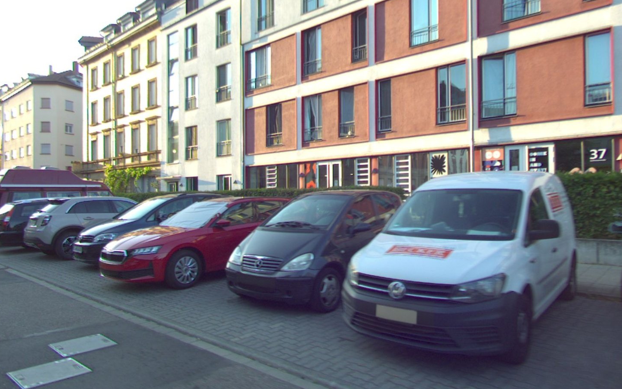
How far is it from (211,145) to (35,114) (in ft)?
133

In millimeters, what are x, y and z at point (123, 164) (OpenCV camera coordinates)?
(-16485, -2592, 38458)

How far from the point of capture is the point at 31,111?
57.0 meters

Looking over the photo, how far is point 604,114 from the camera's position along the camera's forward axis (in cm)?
1374

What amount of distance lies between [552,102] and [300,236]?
1314 centimetres

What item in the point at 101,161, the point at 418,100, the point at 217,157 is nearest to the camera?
the point at 418,100

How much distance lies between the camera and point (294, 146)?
23748 mm

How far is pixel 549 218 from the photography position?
4266mm

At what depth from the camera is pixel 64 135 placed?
189 ft

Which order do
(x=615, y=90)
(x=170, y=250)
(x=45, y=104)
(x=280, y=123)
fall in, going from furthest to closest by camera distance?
(x=45, y=104)
(x=280, y=123)
(x=615, y=90)
(x=170, y=250)

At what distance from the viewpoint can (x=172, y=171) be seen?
32447 mm

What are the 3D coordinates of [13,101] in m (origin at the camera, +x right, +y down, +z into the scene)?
(-42.51, -12.89, 62.87)

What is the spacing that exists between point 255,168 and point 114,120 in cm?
2023

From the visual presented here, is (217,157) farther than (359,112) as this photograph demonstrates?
Yes

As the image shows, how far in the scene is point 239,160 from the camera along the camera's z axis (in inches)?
1057

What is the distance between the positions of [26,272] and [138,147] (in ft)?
95.0

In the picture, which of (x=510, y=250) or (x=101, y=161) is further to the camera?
(x=101, y=161)

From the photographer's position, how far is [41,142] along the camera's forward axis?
56495 millimetres

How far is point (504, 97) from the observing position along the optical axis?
16.1m

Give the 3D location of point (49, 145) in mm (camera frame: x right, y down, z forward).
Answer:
(-33610, -6139, 56517)

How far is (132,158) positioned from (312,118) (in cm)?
2019

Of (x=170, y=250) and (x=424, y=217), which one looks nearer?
(x=424, y=217)

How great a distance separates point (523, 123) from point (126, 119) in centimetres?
3313
